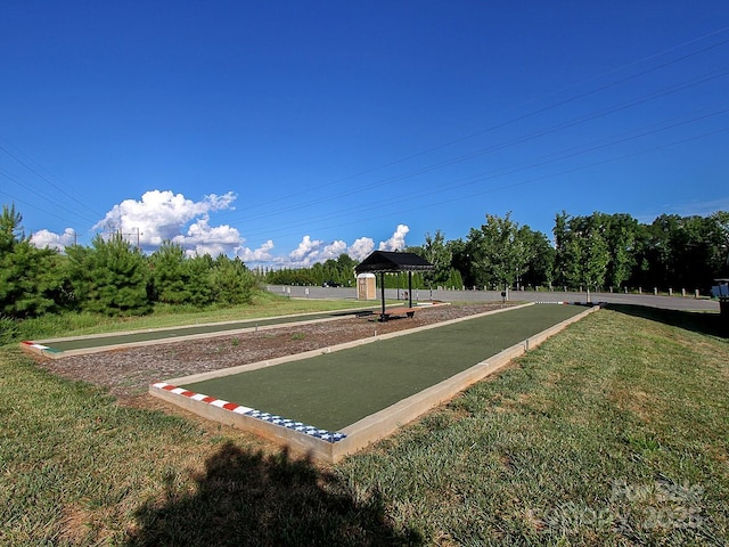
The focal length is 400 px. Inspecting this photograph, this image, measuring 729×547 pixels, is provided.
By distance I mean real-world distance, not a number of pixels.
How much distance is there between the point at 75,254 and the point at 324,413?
1591 cm

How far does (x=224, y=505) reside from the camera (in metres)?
2.64

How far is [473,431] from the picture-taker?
3715 mm

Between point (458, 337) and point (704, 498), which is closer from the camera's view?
point (704, 498)

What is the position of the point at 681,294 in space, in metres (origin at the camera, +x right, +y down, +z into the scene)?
(26.59, 1.77, 33.72)

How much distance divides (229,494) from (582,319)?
512 inches

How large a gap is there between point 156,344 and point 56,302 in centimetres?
786

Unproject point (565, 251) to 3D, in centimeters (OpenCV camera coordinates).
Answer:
(2331, -258, 4666)

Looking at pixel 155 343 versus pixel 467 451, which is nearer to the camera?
pixel 467 451

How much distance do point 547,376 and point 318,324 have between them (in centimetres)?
853

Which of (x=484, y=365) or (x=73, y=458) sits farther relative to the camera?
(x=484, y=365)

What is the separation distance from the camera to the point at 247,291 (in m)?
23.6

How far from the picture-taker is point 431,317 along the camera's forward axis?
1449 centimetres

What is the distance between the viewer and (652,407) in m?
4.39

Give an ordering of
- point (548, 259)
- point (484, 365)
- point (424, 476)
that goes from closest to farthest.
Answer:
point (424, 476)
point (484, 365)
point (548, 259)

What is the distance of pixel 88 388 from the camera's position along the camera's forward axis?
568 cm

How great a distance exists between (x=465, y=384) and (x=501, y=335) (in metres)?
4.49

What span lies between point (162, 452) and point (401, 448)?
6.68ft

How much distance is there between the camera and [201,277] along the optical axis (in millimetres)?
19969

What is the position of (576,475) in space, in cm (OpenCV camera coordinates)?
(152, 145, 288)

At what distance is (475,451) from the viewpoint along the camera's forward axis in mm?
3303

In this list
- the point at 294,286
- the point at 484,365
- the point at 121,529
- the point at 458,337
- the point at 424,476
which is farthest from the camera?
the point at 294,286

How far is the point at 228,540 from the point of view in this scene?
231 cm
